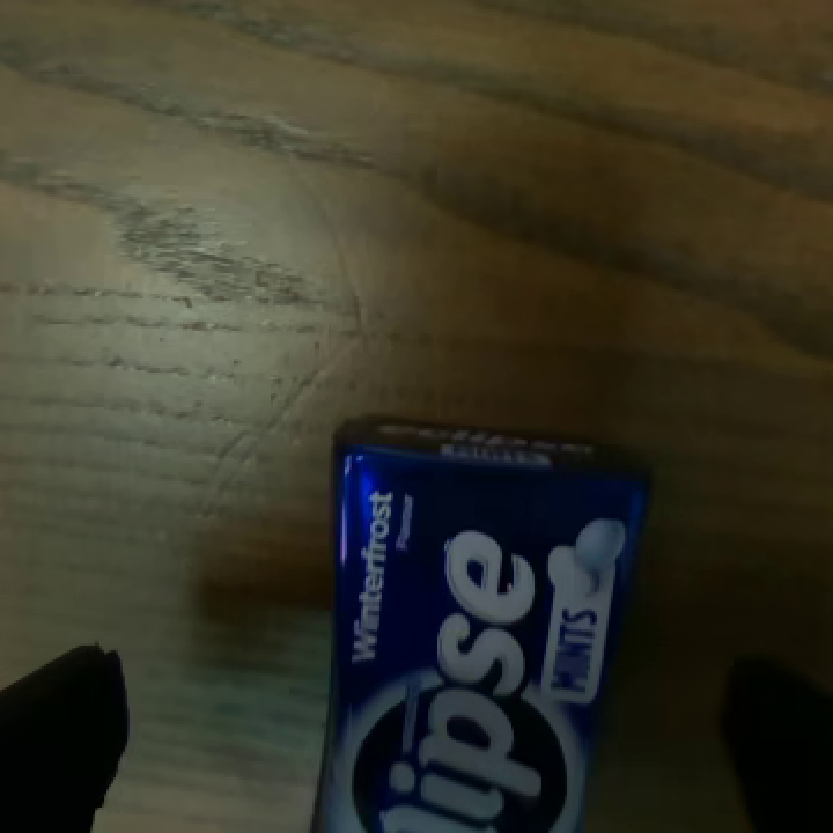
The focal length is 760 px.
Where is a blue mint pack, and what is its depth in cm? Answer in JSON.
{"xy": [487, 519], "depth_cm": 9.0}
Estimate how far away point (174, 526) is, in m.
0.115
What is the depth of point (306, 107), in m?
0.107
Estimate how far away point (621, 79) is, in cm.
10.6
